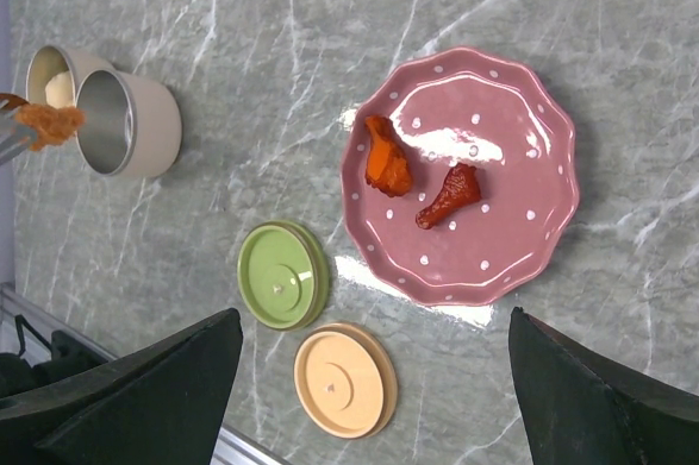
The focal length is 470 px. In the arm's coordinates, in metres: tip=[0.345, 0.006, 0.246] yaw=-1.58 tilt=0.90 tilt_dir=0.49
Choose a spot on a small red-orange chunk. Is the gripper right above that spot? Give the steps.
Small red-orange chunk: at (47, 120)
Spot straight below the gripper: (538, 259)
Offset right in the image ≈ -0.401 m
Offset up in the image ≈ 0.113 m
Image right, in the arm's axes = (cos(yaw), sin(yaw)) = (cos(-1.58), sin(-1.58)) = (-0.009, -1.000)
Image up, in the arm's axes = (-sin(yaw), cos(yaw)) = (1.000, -0.009)
Move = offset right × image right + offset up × image up = -0.401 × (-0.009, -1.000) + 0.113 × (1.000, -0.009) = (0.117, 0.400) m
Goal = tip + move = (0.345, 0.006) + (0.117, 0.400) = (0.462, 0.406) m
Length of the move = √(0.117² + 0.400²) = 0.417 m
Lined up (within 0.02 m)? 0.417 ≥ 0.02, so no
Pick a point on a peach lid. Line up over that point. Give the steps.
Peach lid: at (344, 381)
Spot straight below the gripper: (538, 259)
Offset right in the image ≈ -0.178 m
Offset up in the image ≈ -0.128 m
Image right, in the arm's axes = (cos(yaw), sin(yaw)) = (cos(-1.58), sin(-1.58)) = (-0.009, -1.000)
Image up, in the arm's axes = (-sin(yaw), cos(yaw)) = (1.000, -0.009)
Move = offset right × image right + offset up × image up = -0.178 × (-0.009, -1.000) + (-0.128) × (1.000, -0.009) = (-0.126, 0.179) m
Goal = tip + move = (0.345, 0.006) + (-0.126, 0.179) = (0.219, 0.185) m
Length of the move = √((-0.126)² + 0.179²) = 0.219 m
Lined up already (within 0.02 m)? 0.219 ≥ 0.02, so no
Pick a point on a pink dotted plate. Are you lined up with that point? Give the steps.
Pink dotted plate: at (523, 134)
Spot straight below the gripper: (538, 259)
Offset right in the image ≈ -0.017 m
Offset up in the image ≈ 0.089 m
Image right, in the arm's axes = (cos(yaw), sin(yaw)) = (cos(-1.58), sin(-1.58)) = (-0.009, -1.000)
Image up, in the arm's axes = (-sin(yaw), cos(yaw)) = (1.000, -0.009)
Move = offset right × image right + offset up × image up = -0.017 × (-0.009, -1.000) + 0.089 × (1.000, -0.009) = (0.089, 0.016) m
Goal = tip + move = (0.345, 0.006) + (0.089, 0.016) = (0.434, 0.022) m
Length of the move = √(0.089² + 0.016²) = 0.090 m
Lined up (within 0.02 m)? 0.090 ≥ 0.02, so no
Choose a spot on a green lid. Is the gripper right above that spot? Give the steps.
Green lid: at (282, 276)
Spot straight below the gripper: (538, 259)
Offset right in the image ≈ -0.252 m
Offset up in the image ≈ -0.032 m
Image right, in the arm's axes = (cos(yaw), sin(yaw)) = (cos(-1.58), sin(-1.58)) = (-0.009, -1.000)
Image up, in the arm's axes = (-sin(yaw), cos(yaw)) = (1.000, -0.009)
Move = offset right × image right + offset up × image up = -0.252 × (-0.009, -1.000) + (-0.032) × (1.000, -0.009) = (-0.030, 0.252) m
Goal = tip + move = (0.345, 0.006) + (-0.030, 0.252) = (0.315, 0.258) m
Length of the move = √((-0.030)² + 0.252²) = 0.254 m
Lined up (within 0.02 m)? 0.254 ≥ 0.02, so no
